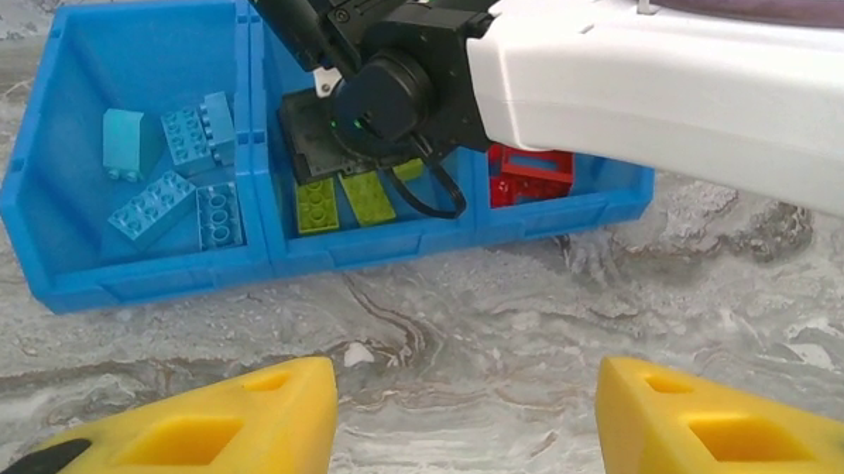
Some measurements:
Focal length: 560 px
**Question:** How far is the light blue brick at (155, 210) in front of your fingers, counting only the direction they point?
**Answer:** 31.5 centimeters

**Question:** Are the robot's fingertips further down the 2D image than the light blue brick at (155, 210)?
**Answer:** yes

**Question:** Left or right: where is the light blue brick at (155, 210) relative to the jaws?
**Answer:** left

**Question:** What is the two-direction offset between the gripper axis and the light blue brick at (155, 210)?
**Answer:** 24.7 centimeters to the left, 14.1 centimeters down

